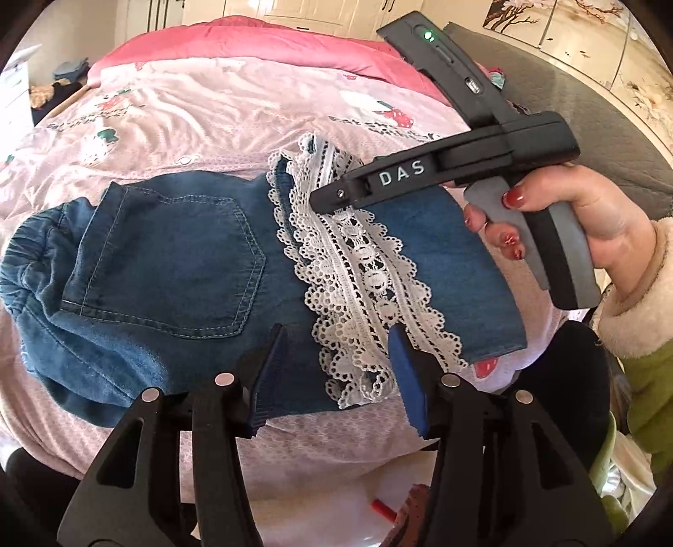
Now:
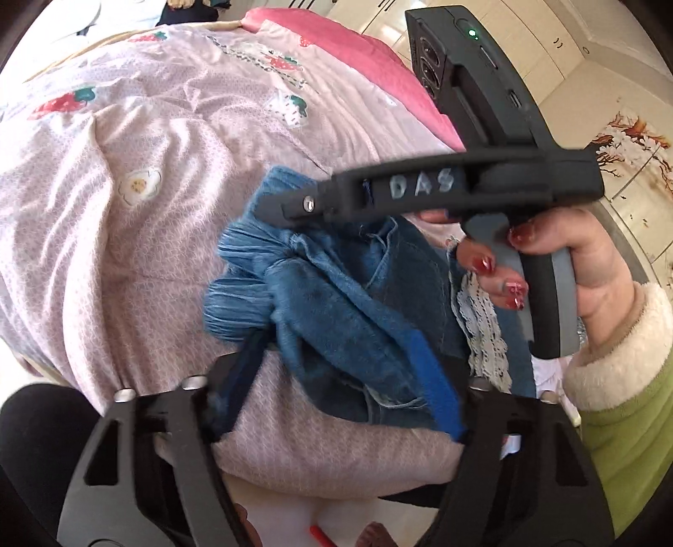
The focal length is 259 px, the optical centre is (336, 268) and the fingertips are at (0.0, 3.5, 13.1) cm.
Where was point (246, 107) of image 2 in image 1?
[62, 175]
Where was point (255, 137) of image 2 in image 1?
[67, 196]
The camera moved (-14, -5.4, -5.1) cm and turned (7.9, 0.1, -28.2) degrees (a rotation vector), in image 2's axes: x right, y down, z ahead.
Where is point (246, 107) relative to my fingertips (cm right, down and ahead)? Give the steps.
Match in image 1: (62, 175)
Lens distortion: too large to triangulate
Estimated depth: about 22.8 cm
Right of the camera: about -9.7 cm
Down from the camera: about -17.3 cm
From the fingertips = (right, down, depth) - fingertips = (-9.7, -17.3, 22.8) - (0.0, 3.5, 13.1) = (-9.7, -20.8, 9.7) cm
Would the fingertips close on that exact spot? no
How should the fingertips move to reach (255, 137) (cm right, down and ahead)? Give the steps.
Match in image 1: (67, 196)
Lens distortion: too large to triangulate
Estimated depth: about 21.6 cm
Right of the camera: about -7.7 cm
Down from the camera: about -12.5 cm
From the fingertips = (right, down, depth) - fingertips = (-7.7, -12.5, 21.6) - (0.0, 3.5, 13.1) = (-7.7, -16.0, 8.5) cm
Would the fingertips close on that exact spot? no
